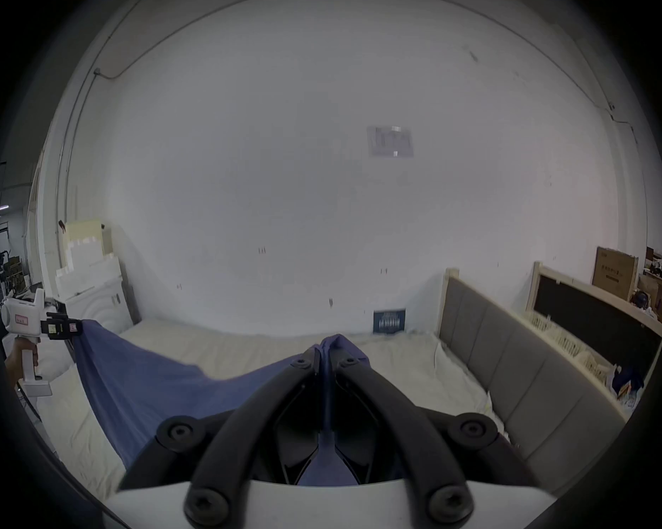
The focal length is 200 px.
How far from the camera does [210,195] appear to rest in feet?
3.056

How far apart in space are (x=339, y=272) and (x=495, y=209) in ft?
3.171

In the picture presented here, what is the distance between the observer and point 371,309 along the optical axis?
3.361 ft

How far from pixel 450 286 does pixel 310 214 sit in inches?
29.32

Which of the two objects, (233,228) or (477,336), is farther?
(233,228)

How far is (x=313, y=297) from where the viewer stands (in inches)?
40.30

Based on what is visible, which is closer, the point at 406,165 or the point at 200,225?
the point at 406,165

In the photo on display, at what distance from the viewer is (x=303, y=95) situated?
0.787 metres

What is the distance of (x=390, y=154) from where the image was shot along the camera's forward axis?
2.788 ft

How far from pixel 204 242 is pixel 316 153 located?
776 millimetres

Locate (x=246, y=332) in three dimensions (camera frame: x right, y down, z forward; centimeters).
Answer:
(-50.0, 40.5, 109.1)

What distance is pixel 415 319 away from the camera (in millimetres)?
1026

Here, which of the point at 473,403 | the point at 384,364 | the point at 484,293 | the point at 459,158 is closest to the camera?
the point at 473,403

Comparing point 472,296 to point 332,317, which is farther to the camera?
point 332,317

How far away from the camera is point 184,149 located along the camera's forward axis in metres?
0.865

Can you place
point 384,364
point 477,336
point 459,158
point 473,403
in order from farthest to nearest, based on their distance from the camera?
1. point 459,158
2. point 384,364
3. point 477,336
4. point 473,403

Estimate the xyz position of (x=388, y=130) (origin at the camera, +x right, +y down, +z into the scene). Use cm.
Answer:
(28.6, -65.5, 81.9)

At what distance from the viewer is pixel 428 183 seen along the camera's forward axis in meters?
0.869

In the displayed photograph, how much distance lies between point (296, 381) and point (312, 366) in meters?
0.015

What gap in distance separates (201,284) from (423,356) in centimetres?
124.1

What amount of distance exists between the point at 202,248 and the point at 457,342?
1366 millimetres

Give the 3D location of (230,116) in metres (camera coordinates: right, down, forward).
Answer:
(-0.553, -0.814, 0.820)

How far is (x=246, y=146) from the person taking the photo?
0.865 m
